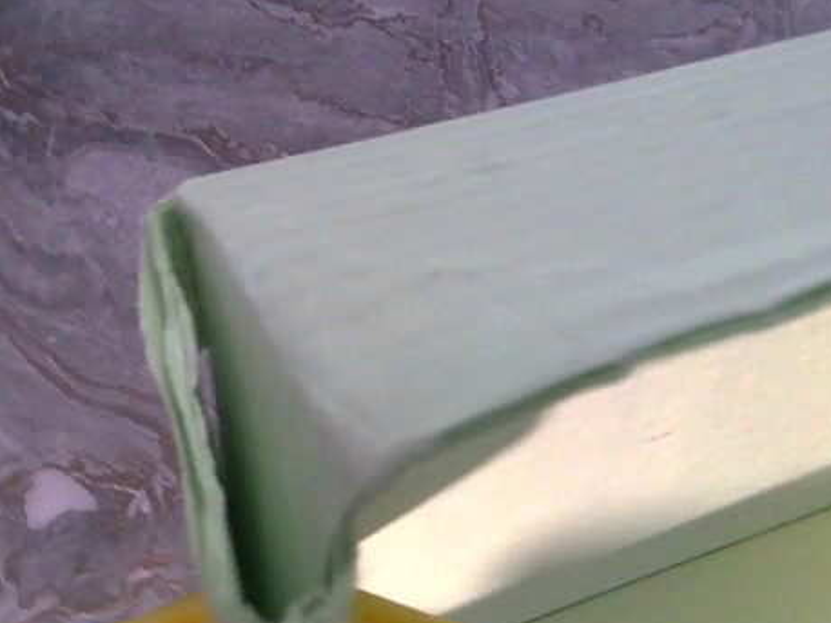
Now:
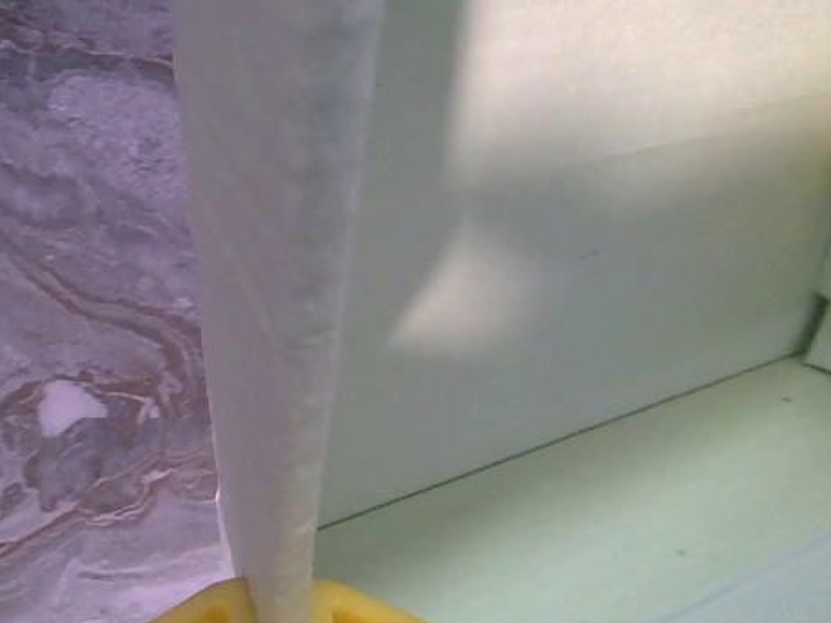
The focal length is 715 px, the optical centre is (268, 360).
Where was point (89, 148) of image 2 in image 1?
[102, 225]
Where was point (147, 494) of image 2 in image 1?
[131, 595]
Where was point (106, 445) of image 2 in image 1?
[91, 540]
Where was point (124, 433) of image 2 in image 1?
[112, 527]
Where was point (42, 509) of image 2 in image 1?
[19, 605]
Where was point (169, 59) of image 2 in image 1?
[193, 133]
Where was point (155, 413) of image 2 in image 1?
[146, 507]
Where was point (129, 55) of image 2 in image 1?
[152, 129]
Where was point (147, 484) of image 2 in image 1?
[132, 583]
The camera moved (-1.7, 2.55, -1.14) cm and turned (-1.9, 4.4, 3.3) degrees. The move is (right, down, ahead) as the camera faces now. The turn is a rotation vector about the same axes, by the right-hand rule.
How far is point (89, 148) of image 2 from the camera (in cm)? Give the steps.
Same point in image 1: (102, 225)
Lens distortion: small
Without the rotation = (102, 225) rotated by (1.9, -4.4, -3.3) degrees = (33, 209)
Parallax in y = 209 - 148 = 61 px
Pixels from centre = 209 - 360 = -151 px
Depth = (focal length * move down - pixels from centre * move ahead) / parallax = (715 * 2.55 - (-151) * (-1.14)) / 61 = (1823.25 - 172.14) / 61 = 1651.11 / 61 = 27.1 cm
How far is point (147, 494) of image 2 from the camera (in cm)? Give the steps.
Same point in image 1: (131, 595)
Lens distortion: small
Without the rotation = (131, 595) rotated by (1.9, -4.4, -3.3) degrees = (88, 582)
Parallax in y = 582 - 494 = 88 px
Pixels from centre = 582 - 360 = 222 px
Depth = (focal length * move down - pixels from centre * move ahead) / parallax = (715 * 2.55 - 222 * (-1.14)) / 88 = (1823.25 - (-253.08)) / 88 = 2076.33 / 88 = 23.6 cm
